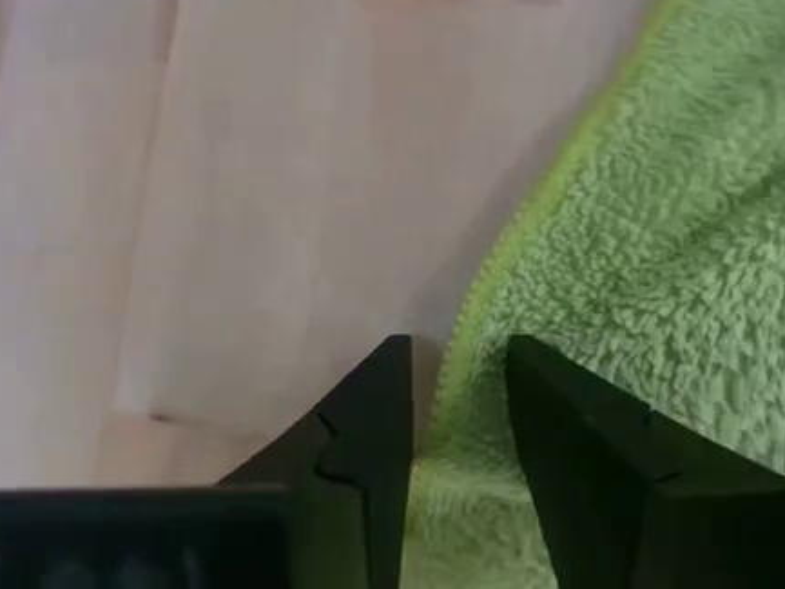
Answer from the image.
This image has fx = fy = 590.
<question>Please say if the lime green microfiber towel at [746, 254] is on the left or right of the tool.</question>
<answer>Right</answer>
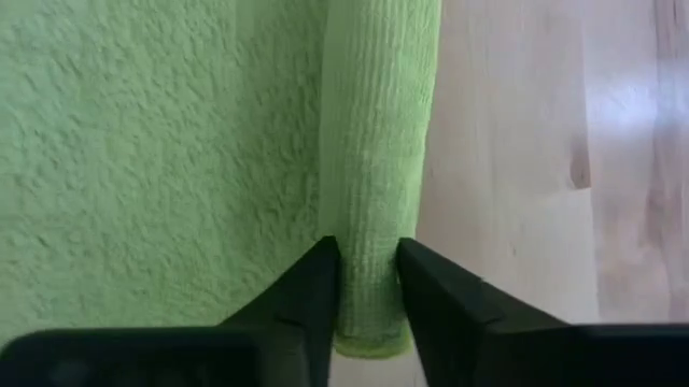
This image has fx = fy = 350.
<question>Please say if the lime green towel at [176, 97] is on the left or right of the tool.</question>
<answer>Left</answer>
